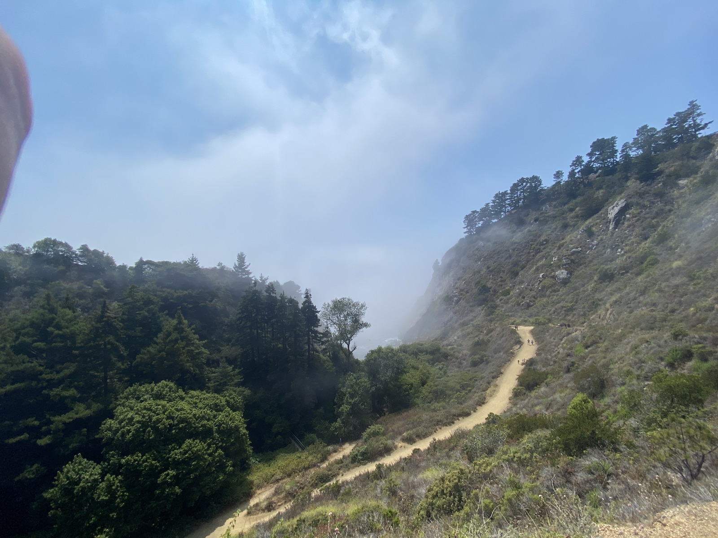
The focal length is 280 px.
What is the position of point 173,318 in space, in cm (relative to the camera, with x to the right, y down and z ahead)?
(-2211, 586, 3284)

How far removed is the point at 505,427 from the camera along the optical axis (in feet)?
37.9

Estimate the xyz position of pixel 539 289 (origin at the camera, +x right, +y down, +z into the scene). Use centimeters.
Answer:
(2613, 303, 3997)

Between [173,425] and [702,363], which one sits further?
[173,425]

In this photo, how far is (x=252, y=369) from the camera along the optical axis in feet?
98.5

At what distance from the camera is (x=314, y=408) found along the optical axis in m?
27.3

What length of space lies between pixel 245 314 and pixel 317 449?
17.5m

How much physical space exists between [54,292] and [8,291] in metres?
3.88

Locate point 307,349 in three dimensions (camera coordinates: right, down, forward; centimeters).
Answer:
(-619, 957, 3294)

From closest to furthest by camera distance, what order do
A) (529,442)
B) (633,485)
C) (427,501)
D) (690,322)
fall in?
(633,485) → (427,501) → (529,442) → (690,322)

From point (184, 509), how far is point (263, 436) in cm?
899

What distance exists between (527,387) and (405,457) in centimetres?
1050

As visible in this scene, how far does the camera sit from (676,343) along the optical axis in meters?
11.9

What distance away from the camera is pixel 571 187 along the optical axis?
57.8 m

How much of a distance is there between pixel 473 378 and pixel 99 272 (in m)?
54.4

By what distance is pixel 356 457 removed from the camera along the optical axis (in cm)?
1638

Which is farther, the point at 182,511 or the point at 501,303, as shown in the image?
the point at 501,303

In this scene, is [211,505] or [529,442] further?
[211,505]

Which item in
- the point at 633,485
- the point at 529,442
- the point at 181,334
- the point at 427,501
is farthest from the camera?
the point at 181,334

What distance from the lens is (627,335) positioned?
16.5 metres

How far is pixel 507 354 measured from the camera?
27.0 metres

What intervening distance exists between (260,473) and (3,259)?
137 feet

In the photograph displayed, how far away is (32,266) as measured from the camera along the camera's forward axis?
3544cm
